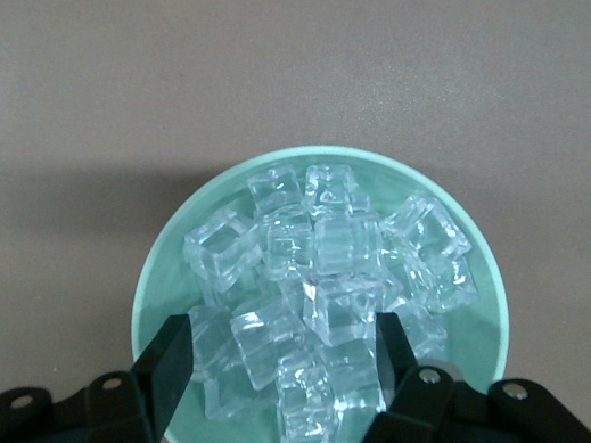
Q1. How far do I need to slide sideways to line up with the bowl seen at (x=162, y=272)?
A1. Probably 1.7 inches left.

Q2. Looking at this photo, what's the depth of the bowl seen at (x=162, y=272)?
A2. 6.3 inches, roughly.

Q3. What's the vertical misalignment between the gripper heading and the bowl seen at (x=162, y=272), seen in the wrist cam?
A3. Go 0.9 inches up.

